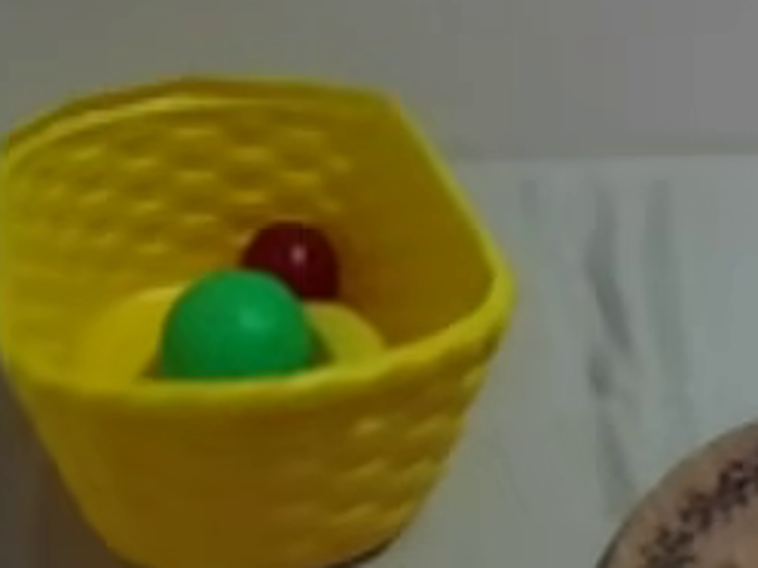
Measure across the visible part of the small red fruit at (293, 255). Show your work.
Physical size ≈ 4.5 cm
Edge pixels: (258, 236), (338, 280)
Size in pixels = √((338 - 258)² + (280 - 236)²) = 91 px
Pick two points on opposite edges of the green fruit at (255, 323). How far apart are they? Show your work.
Physical size ≈ 6.1 cm
Edge pixels: (166, 323), (307, 323)
Size in pixels = 307 - 166 = 141 px
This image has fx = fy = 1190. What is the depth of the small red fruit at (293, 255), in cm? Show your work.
Distance = focal length · physical size / size in pixels = 1190 · 4.5 / 91 = 58.8 cm
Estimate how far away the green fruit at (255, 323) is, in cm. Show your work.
Distance = focal length · physical size / size in pixels = 1190 · 6.1 / 141 = 51.5 cm
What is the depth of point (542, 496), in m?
0.503
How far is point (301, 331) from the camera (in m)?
0.514
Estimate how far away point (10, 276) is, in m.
0.470
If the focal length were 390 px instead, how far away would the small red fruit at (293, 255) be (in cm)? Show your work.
Distance = focal length · physical size / size in pixels = 390 · 4.5 / 91 = 19.3 cm
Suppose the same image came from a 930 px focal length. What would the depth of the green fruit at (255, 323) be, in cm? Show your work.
Distance = focal length · physical size / size in pixels = 930 · 6.1 / 141 = 40.2 cm
